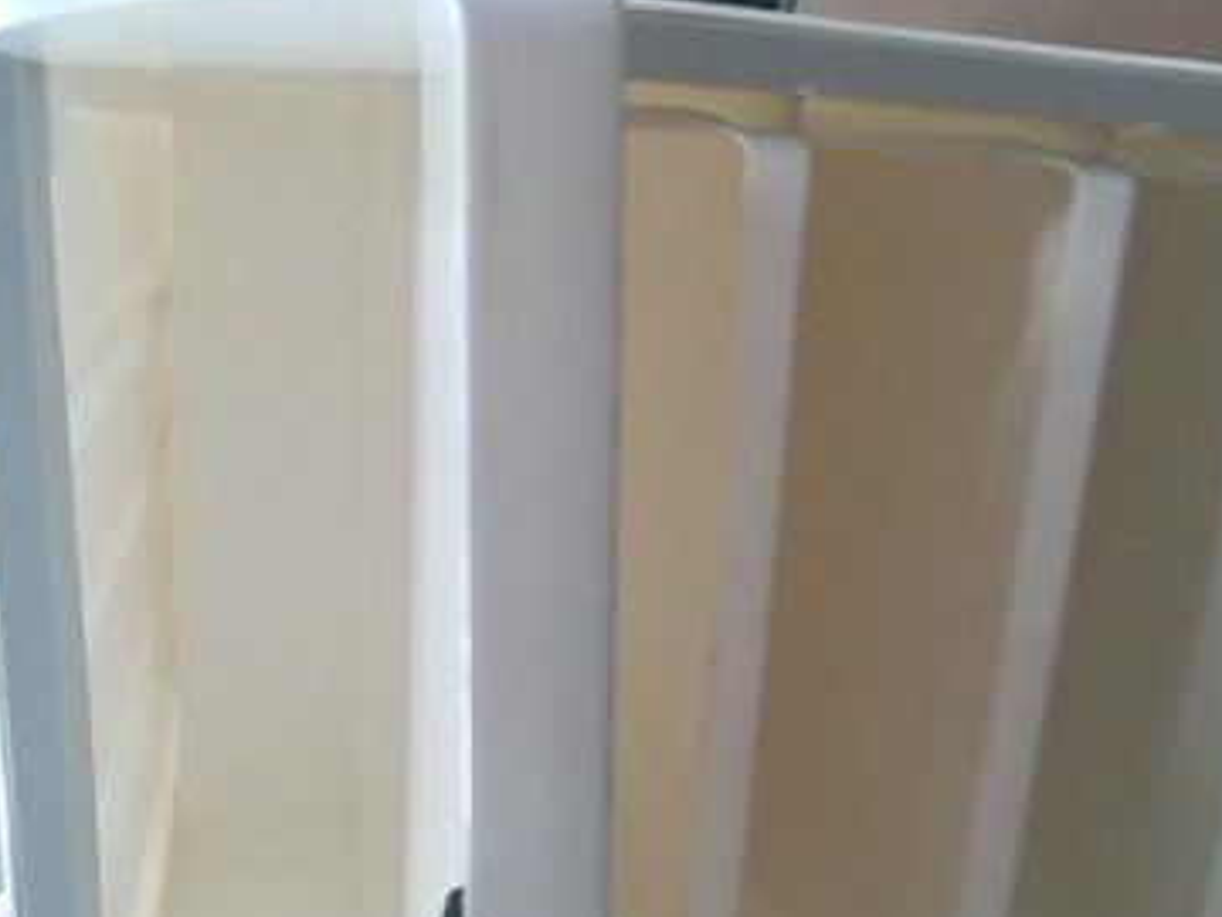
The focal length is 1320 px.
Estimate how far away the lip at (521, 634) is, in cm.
11.4
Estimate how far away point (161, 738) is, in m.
0.319
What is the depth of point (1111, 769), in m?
0.324
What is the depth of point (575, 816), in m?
0.119
